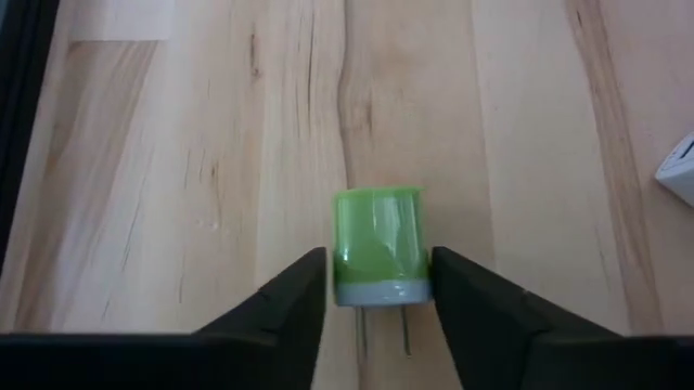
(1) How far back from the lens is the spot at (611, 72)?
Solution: About 14.0 cm.
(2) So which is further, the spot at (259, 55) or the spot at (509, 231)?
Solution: The spot at (259, 55).
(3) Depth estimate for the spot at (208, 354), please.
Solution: About 3.5 cm.
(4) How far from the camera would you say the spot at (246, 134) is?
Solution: About 14.1 cm.
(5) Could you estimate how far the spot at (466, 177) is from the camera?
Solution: About 13.3 cm.
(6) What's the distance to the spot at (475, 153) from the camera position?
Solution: About 13.5 cm.
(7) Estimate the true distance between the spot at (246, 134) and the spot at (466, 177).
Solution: About 8.8 cm.
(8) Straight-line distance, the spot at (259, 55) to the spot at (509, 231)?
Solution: About 12.3 cm.
